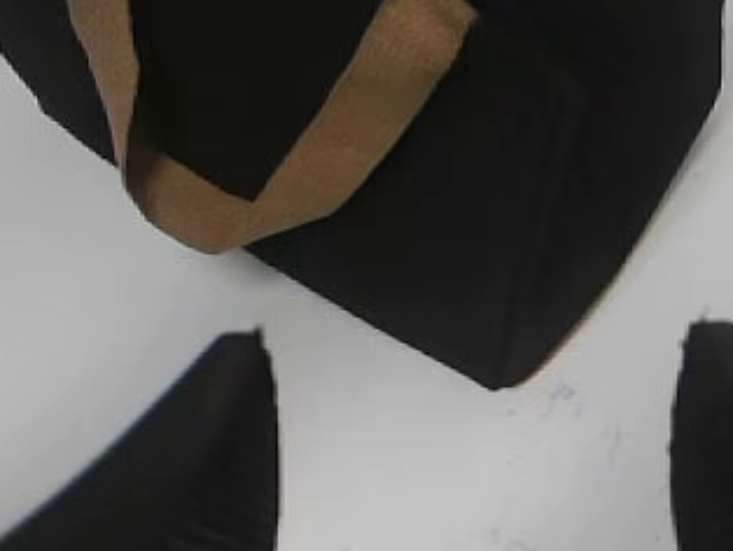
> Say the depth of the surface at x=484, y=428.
455 mm
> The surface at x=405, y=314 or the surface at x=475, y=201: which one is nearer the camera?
the surface at x=475, y=201
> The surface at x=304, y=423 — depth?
464 mm
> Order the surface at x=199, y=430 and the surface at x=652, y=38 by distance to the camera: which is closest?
the surface at x=199, y=430
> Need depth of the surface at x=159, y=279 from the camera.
488 mm
